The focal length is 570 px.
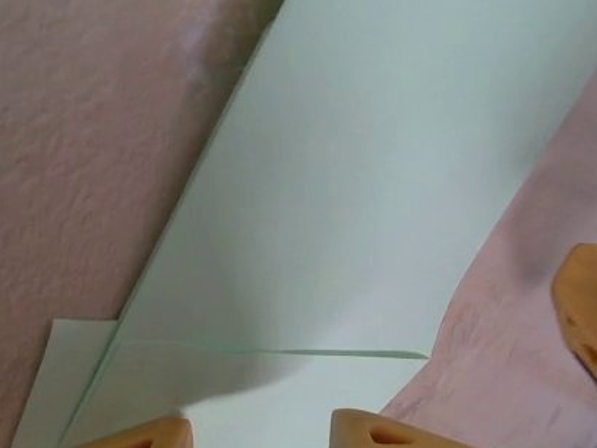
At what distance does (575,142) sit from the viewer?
0.607 feet

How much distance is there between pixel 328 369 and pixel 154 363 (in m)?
0.048

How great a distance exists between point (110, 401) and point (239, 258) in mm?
28

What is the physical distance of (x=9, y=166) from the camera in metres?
0.056

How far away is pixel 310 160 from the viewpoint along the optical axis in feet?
0.301

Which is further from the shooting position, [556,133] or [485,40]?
[556,133]

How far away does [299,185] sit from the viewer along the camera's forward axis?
9.2cm

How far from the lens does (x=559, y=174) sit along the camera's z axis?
0.186m

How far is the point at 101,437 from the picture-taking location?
0.079 metres

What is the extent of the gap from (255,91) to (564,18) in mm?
102

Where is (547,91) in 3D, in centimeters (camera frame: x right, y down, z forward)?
(6.4, -3.4, 15.3)

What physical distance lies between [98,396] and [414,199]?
0.244 feet

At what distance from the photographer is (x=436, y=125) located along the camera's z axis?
0.385ft

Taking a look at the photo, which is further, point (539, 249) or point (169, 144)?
point (539, 249)

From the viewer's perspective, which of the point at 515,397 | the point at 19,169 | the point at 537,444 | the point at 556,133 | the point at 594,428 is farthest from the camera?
the point at 594,428

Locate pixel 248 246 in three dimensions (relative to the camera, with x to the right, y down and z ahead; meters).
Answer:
(-0.008, 0.003, 0.088)

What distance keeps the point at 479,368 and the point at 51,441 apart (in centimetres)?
15.7

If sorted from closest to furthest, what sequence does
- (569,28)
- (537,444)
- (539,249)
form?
(569,28) → (539,249) → (537,444)

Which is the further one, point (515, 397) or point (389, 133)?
point (515, 397)

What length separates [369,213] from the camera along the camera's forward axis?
11.0cm

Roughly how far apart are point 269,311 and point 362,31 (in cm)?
4.8

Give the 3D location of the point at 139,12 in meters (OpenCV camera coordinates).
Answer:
(-0.017, -0.023, 0.061)

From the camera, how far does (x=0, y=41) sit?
2.02 inches
